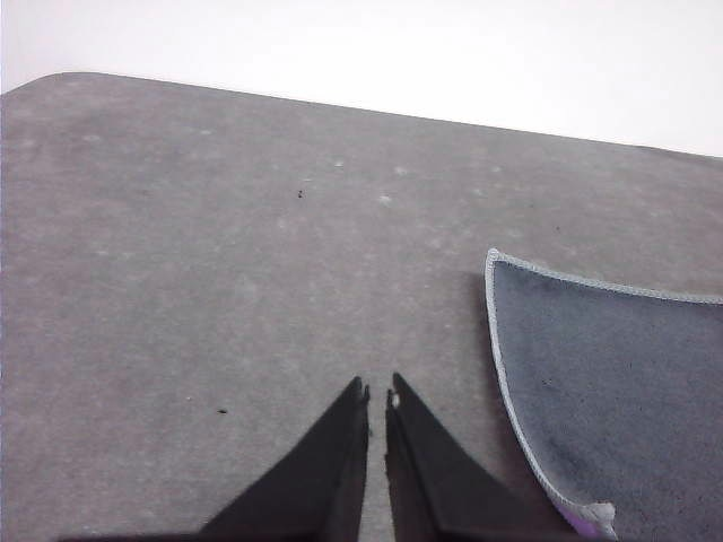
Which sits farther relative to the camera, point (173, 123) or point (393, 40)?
point (393, 40)

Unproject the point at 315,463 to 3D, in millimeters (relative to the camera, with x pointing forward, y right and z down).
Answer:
(85, -10, 32)

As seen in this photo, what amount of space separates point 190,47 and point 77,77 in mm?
147

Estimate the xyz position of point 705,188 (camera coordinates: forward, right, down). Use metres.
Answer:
(0.630, 0.402, -0.100)

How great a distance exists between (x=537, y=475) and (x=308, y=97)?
0.58 m

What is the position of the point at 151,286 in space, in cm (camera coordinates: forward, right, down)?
(32.4, -14.1, 1.0)

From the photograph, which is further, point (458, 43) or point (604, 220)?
point (458, 43)

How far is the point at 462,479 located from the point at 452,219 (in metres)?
0.39

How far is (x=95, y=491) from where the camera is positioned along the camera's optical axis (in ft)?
0.69

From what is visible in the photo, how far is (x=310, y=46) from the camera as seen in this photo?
650 millimetres

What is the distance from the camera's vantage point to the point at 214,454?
23.2 centimetres

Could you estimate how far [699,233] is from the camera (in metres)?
0.51

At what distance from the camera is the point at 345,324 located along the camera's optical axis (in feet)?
1.05

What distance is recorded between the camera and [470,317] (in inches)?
13.56

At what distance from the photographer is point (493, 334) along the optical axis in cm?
32.4

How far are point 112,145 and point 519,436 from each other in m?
0.45

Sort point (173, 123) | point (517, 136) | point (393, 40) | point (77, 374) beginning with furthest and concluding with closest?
1. point (517, 136)
2. point (393, 40)
3. point (173, 123)
4. point (77, 374)

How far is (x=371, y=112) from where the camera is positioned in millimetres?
697

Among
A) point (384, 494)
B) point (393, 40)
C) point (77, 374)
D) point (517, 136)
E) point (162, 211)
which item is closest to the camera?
point (384, 494)

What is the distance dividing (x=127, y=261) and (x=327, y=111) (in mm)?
403

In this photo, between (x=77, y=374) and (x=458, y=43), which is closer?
(x=77, y=374)

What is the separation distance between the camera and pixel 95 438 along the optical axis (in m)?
0.23

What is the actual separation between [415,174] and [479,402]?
0.31 metres
